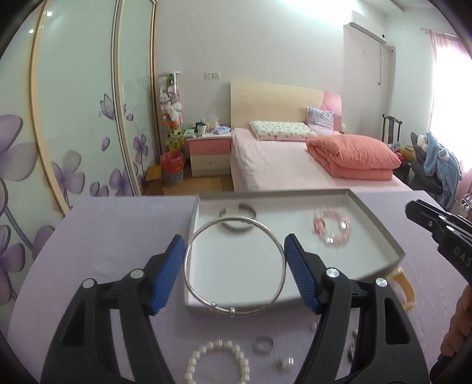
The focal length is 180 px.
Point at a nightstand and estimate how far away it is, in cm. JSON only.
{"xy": [209, 151], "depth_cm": 187.1}
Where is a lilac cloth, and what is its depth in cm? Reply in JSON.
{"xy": [105, 237], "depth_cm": 26.1}
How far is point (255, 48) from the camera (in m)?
1.61
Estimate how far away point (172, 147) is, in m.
1.94
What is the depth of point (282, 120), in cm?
202.5
